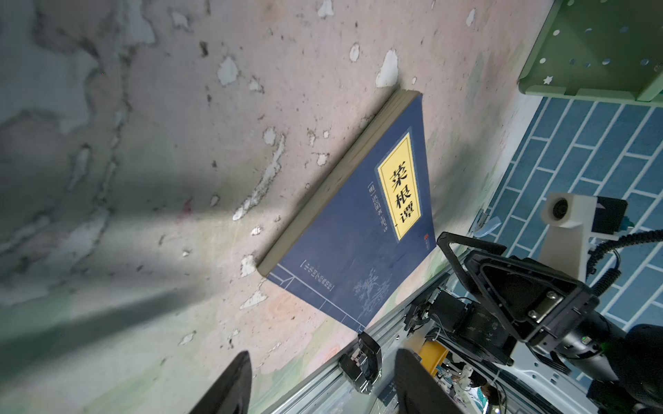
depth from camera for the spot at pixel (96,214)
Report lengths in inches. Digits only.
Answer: 2.7
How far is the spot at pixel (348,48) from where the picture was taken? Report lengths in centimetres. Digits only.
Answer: 10.6
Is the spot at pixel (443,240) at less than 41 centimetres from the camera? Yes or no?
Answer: yes
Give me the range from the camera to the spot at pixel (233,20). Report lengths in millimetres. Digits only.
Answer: 73
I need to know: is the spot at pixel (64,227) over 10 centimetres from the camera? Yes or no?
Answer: no
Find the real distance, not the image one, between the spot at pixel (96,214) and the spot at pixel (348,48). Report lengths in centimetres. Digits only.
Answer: 11.3
